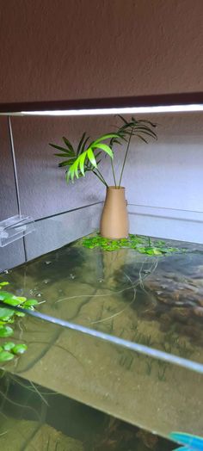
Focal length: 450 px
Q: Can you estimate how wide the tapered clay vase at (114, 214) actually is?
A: 61 mm
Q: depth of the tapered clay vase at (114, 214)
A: 1059 mm
